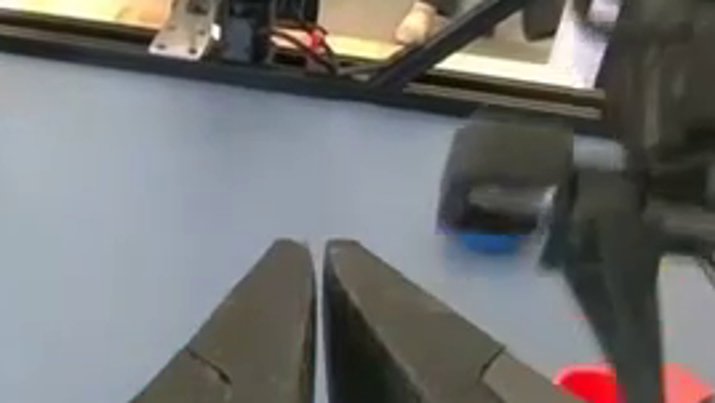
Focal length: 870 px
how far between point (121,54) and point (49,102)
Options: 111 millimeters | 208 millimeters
111 millimeters
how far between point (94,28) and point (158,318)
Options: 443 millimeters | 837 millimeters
443 millimeters
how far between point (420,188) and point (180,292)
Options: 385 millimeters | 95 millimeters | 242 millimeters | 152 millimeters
242 millimeters
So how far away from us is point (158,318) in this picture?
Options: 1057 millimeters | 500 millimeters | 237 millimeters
500 millimeters
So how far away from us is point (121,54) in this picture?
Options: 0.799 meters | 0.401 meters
0.799 meters
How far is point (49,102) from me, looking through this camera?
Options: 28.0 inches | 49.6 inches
28.0 inches
